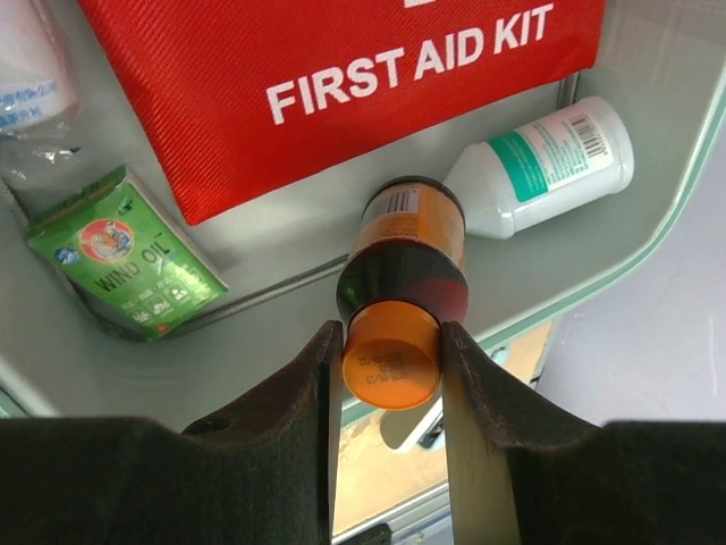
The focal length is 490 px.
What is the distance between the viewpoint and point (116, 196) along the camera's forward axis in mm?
155

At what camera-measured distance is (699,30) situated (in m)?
0.167

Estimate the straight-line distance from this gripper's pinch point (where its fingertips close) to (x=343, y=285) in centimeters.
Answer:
2.2

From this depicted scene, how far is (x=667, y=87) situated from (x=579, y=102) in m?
0.039

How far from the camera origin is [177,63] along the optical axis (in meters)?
0.141

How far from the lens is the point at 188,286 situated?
179 millimetres

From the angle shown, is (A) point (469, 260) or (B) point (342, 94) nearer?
(B) point (342, 94)

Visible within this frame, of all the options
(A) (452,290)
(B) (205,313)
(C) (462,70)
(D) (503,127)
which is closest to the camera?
(A) (452,290)

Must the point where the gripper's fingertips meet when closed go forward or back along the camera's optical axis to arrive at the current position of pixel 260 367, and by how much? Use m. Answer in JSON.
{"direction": "forward", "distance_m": 0.033}

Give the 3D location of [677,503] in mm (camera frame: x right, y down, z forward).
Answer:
(20, 15, 29)

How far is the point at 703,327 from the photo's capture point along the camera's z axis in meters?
0.340

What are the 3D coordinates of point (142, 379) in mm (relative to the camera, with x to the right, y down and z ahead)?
(-78, 38, 179)

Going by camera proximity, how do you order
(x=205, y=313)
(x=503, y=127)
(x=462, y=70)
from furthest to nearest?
(x=503, y=127)
(x=205, y=313)
(x=462, y=70)

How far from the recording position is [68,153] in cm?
15.4

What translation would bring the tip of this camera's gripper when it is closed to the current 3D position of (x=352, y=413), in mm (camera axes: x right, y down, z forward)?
(-13, 32, 23)

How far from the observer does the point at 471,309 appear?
0.640 ft

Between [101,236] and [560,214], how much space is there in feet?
0.636

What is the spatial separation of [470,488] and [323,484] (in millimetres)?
29

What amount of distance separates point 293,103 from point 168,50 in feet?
0.126

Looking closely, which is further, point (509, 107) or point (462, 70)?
point (509, 107)

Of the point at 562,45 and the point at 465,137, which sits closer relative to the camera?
the point at 562,45

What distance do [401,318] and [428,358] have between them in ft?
0.042

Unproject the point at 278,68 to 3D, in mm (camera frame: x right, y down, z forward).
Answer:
(-25, -61, 152)

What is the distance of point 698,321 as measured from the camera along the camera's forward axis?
34.4 centimetres

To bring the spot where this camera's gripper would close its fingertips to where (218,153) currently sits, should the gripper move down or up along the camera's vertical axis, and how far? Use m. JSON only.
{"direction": "up", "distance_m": 0.055}

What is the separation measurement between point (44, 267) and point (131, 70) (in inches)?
2.70

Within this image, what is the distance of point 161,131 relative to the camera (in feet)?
0.490
